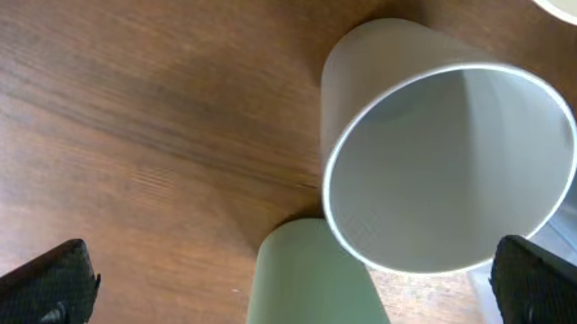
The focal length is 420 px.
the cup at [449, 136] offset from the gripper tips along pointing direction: 85 millimetres
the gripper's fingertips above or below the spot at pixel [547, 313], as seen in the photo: above
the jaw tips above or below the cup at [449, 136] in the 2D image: below
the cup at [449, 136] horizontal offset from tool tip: right 65 millimetres
